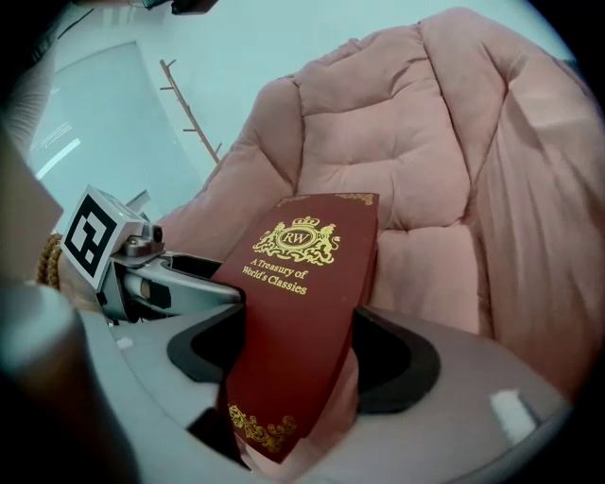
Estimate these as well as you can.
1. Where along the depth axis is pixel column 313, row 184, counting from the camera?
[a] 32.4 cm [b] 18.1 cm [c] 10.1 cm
a
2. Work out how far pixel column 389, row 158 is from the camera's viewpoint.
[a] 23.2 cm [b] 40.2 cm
a
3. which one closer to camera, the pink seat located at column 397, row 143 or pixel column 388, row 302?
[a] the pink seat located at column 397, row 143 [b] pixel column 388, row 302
b
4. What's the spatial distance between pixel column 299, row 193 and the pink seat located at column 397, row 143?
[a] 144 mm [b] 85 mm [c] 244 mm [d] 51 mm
c
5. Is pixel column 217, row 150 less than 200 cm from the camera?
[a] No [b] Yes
b
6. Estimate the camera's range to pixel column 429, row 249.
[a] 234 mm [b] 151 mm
b
